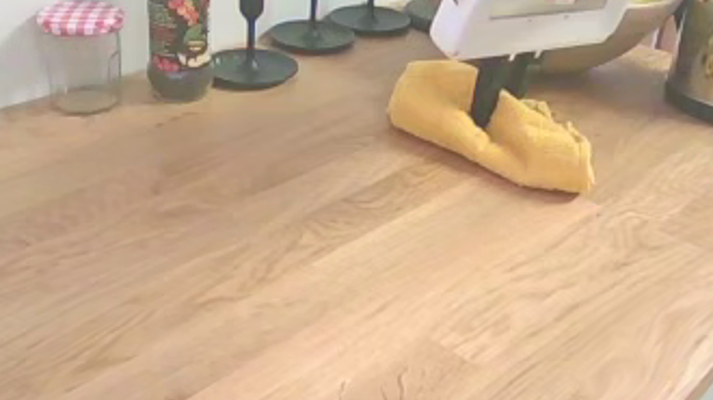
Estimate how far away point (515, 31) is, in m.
0.719
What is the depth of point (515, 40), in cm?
72.6
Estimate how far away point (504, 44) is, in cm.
72.3
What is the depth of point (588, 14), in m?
0.755
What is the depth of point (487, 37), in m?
0.706
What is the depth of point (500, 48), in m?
0.724
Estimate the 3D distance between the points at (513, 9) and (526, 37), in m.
0.039
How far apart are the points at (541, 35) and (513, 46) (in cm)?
3.1
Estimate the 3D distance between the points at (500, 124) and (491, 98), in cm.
3.9
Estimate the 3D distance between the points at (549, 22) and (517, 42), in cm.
3.5
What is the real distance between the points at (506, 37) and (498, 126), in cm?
11.8
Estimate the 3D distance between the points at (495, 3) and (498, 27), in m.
0.027
